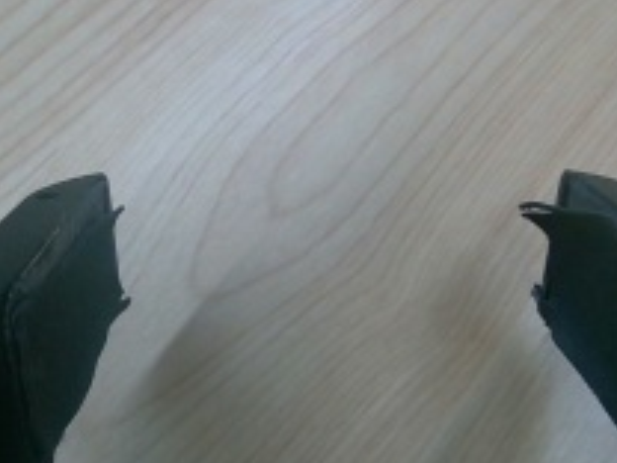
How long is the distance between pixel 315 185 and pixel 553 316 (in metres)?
0.05

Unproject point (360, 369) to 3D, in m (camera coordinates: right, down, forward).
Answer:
(0.009, 0.024, 0.112)

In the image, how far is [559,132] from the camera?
129mm

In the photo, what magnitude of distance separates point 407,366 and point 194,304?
0.131ft

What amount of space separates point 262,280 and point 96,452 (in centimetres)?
4.1

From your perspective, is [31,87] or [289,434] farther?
[31,87]

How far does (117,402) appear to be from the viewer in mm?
111

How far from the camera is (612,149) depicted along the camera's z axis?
0.418ft

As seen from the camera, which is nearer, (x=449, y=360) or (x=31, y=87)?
(x=449, y=360)

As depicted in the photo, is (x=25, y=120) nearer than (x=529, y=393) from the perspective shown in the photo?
No

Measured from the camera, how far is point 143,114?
0.13 m

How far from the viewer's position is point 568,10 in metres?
0.14

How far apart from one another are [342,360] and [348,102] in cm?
5.4

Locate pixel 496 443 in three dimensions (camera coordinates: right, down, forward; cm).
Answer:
(3.1, 3.5, 10.6)

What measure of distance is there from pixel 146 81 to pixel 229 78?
18 millimetres

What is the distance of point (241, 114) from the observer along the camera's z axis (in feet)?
0.44

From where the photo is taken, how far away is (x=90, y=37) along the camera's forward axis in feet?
0.47

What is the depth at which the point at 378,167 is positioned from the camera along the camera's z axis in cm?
12.7

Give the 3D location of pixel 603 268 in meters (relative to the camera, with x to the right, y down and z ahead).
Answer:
(0.039, 0.005, 0.086)

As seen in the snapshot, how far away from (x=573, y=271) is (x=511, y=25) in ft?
0.23

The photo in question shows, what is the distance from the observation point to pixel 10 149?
13.2 cm
